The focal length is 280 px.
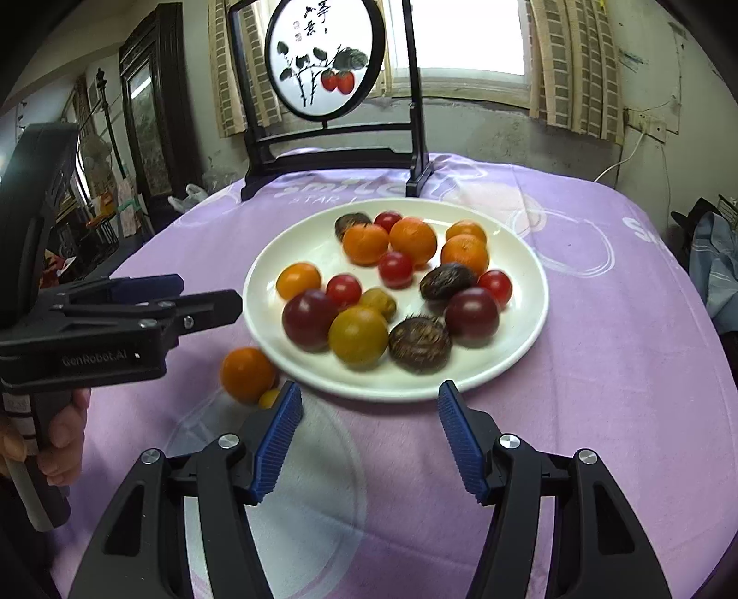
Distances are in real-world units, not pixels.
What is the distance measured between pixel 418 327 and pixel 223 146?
160.3 cm

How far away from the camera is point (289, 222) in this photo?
0.376 meters

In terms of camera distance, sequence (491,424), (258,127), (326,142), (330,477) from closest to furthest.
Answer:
(491,424)
(330,477)
(258,127)
(326,142)

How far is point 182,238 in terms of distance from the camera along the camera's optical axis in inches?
15.66

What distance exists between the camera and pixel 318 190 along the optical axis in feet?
1.460

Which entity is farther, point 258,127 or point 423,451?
point 258,127

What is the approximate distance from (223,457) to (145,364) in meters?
0.041

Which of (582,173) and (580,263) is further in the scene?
(582,173)

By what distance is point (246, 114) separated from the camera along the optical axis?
1.428ft

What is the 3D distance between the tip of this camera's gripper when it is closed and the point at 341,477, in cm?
6.2

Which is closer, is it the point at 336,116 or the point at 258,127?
the point at 336,116

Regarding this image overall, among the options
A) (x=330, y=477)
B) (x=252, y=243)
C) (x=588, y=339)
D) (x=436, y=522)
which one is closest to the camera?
(x=436, y=522)

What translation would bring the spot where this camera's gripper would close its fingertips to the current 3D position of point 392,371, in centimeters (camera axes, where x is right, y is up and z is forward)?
(1.3, -0.1, 5.5)

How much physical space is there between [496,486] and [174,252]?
1.601 feet

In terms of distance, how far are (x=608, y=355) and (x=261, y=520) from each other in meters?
0.271

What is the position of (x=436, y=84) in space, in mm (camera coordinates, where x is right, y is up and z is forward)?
(236, 823, 752)

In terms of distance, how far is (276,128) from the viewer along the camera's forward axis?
41.18 inches

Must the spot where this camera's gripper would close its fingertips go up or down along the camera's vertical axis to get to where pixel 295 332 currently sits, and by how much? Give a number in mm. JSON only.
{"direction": "up", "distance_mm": 24}

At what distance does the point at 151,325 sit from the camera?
2.82 inches

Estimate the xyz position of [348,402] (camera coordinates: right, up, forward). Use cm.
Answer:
(-1.4, -5.8, 17.9)

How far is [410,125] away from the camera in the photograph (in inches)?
14.68

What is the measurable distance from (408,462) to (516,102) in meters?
1.074

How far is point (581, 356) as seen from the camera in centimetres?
17.3

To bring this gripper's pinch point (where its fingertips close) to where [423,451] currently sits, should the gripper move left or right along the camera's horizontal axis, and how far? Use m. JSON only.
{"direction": "right", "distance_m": 0.029}

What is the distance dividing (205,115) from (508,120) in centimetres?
147.0

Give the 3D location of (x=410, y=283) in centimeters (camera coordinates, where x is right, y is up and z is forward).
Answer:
(3.5, 2.7, 24.9)

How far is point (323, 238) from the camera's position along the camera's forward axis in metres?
0.306
